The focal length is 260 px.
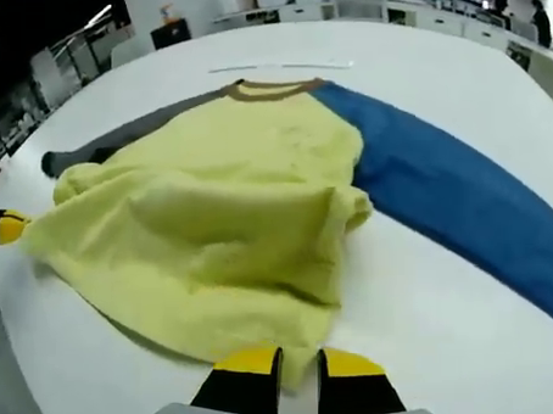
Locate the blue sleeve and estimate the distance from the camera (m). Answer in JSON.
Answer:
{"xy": [474, 207], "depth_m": 0.153}

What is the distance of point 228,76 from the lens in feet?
1.38

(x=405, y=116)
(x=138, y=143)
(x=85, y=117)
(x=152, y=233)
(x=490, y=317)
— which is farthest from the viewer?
(x=85, y=117)

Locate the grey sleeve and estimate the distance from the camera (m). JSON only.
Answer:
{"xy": [121, 140], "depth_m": 0.337}

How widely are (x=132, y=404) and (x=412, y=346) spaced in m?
0.17

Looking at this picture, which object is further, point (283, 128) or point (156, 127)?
point (156, 127)

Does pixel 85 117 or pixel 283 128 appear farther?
pixel 85 117

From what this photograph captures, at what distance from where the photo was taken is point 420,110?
25.1 centimetres

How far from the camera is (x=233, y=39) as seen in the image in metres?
0.69

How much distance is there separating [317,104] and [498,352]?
28.8cm

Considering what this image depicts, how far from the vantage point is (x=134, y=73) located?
2.461 ft

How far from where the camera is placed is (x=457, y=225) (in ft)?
0.48

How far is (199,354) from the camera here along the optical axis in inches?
4.93

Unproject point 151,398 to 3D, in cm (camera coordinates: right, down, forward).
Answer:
(-7.9, 11.4, 11.2)

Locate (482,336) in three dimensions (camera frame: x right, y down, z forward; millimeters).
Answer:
(118, 73, 99)

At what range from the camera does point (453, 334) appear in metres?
0.11

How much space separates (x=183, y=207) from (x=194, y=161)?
0.10 meters

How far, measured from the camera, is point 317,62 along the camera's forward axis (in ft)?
1.29

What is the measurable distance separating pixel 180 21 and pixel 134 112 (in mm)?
2487
